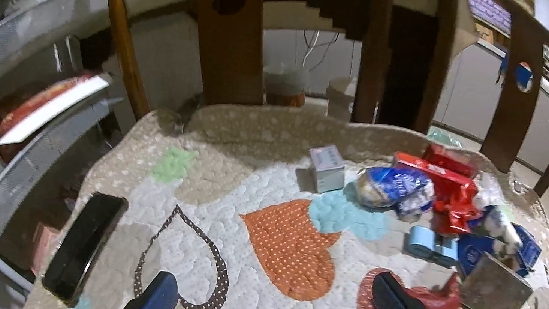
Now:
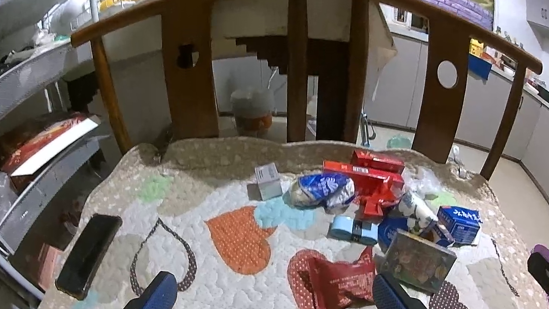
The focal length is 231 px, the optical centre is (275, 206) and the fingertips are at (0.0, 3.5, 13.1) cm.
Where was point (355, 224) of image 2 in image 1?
[436, 239]
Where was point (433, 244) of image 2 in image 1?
[515, 274]
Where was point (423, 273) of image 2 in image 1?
[498, 306]
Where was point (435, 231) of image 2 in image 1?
[515, 258]
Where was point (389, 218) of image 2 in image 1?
[472, 236]
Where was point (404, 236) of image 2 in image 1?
[494, 263]
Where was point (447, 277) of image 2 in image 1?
out of view
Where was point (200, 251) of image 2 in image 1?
[234, 259]
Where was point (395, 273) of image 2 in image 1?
[472, 303]
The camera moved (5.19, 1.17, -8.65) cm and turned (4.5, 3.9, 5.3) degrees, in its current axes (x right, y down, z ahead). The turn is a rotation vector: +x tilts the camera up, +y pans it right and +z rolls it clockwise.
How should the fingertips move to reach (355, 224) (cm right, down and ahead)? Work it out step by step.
In image 1: (436, 239)
Lens distortion: too large to triangulate
Estimated depth ≈ 29.2 cm
Right of the camera ≈ 10.6 cm
Down from the camera ≈ 2.4 cm
Offset = (right, down, depth) − fingertips = (10.6, 2.4, 29.2) − (0.0, 3.5, 13.1) = (10.6, -1.1, 16.1) cm
Is that point where the fingertips would close? no
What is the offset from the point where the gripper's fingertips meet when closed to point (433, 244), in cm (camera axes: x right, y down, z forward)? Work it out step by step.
In image 1: (515, 274)
Lens distortion: too large to triangulate
Estimated depth ≈ 22.1 cm
Right of the camera ≈ 18.5 cm
Down from the camera ≈ 4.5 cm
Offset = (right, down, depth) − fingertips = (18.5, 4.5, 22.1) − (0.0, 3.5, 13.1) = (18.5, 1.0, 9.0) cm
Is that point where the fingertips would close? no
